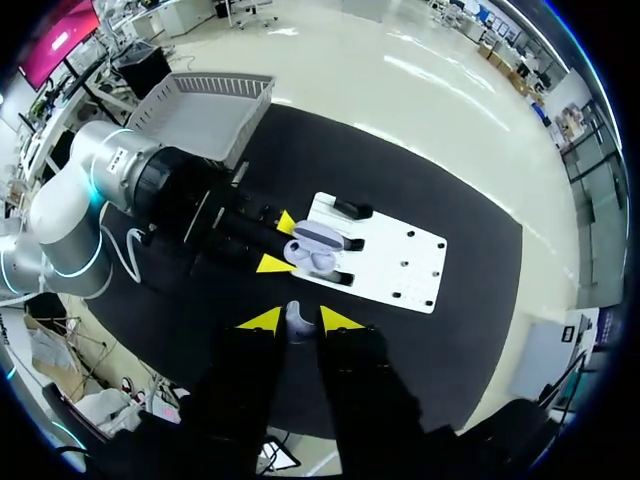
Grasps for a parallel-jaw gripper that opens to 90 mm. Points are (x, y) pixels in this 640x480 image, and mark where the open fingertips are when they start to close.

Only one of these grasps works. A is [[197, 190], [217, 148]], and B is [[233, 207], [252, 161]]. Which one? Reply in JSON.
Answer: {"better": "B", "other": "misses"}

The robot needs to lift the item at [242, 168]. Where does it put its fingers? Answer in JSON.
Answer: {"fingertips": [[230, 182], [256, 184]]}

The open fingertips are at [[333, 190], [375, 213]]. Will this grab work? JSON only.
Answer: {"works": false, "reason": "slips"}

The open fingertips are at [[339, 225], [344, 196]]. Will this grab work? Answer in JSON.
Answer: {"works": true}

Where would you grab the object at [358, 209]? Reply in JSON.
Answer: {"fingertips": [[342, 226], [358, 198]]}

